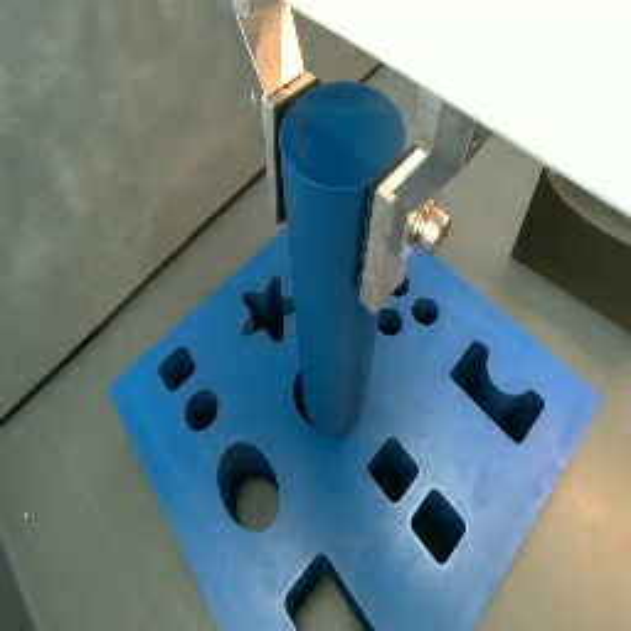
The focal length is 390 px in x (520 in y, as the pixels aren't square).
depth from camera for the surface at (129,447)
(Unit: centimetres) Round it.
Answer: The surface at (129,447) sits about 30 centimetres away.
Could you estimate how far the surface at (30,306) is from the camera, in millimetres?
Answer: Looks like 317 millimetres.
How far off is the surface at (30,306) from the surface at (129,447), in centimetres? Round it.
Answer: 12 centimetres
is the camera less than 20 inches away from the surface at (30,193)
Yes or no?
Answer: Yes
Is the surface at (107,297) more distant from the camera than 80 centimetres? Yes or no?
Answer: No
